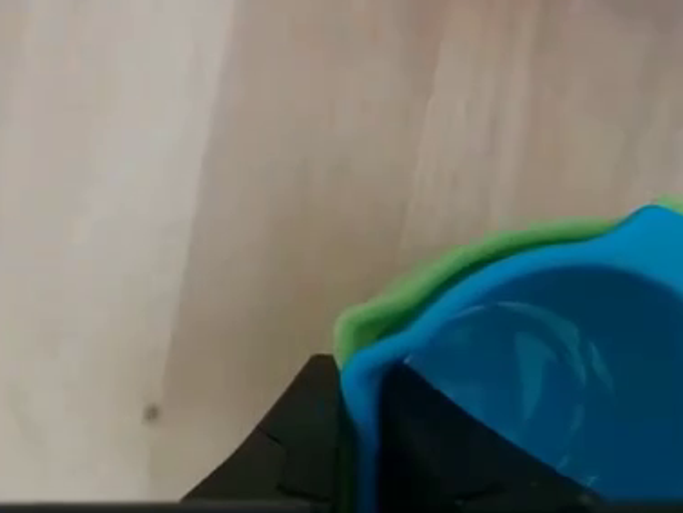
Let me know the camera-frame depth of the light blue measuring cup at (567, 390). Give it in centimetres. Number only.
11.2
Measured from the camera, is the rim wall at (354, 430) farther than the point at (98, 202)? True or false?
false
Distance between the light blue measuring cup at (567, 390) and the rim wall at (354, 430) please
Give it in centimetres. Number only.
5.0
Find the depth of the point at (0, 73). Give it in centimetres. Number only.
12.7
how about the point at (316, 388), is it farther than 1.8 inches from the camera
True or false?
true
